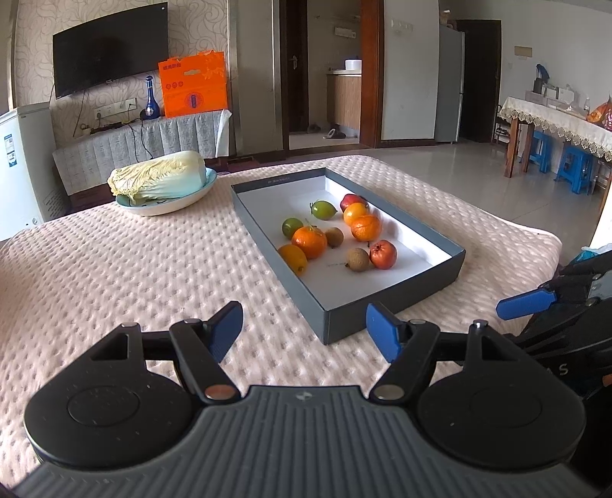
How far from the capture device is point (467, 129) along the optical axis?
11.090ft

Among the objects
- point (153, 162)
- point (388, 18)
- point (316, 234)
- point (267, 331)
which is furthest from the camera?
point (388, 18)

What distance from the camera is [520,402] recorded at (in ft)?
0.142

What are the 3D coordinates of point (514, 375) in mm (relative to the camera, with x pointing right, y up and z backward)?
(54, -35, -52)

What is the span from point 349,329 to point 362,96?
284.2 centimetres

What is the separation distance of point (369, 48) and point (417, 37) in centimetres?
58.2

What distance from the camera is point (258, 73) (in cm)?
189.8

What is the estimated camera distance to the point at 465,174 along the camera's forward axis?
217.4 centimetres

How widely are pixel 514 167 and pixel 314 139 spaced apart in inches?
90.21

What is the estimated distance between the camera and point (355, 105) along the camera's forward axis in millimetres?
2943

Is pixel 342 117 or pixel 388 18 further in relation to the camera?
pixel 342 117

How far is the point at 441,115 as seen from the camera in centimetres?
284.1

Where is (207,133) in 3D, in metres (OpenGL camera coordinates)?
(-0.608, 0.663, -1.615)

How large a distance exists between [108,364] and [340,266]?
0.897ft

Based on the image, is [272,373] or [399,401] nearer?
[399,401]

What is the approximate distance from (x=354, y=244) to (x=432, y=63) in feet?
10.132

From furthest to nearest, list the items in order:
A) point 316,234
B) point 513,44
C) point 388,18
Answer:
point 513,44
point 388,18
point 316,234

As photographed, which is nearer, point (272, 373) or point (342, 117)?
point (272, 373)

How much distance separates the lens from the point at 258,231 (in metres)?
0.321

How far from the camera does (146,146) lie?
149.6 centimetres

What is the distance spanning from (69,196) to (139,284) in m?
1.793

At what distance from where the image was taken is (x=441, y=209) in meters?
0.443

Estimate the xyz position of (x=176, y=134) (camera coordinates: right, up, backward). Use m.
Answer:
(-0.785, 0.645, -1.541)
